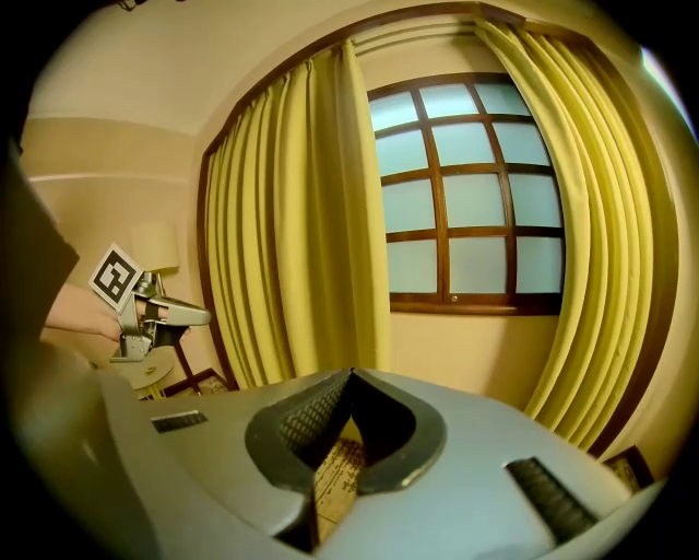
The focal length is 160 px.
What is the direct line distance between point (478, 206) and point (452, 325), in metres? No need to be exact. About 0.49 m.
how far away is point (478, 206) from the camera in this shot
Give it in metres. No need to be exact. 0.51 m from the camera.
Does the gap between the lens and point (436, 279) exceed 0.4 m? yes
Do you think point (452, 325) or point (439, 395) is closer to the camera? Point (439, 395) is closer to the camera.
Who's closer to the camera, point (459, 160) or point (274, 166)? Pretty sure it's point (459, 160).
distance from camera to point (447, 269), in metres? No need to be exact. That's 0.60 m.
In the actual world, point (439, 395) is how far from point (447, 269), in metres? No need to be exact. Somewhere around 0.65 m.
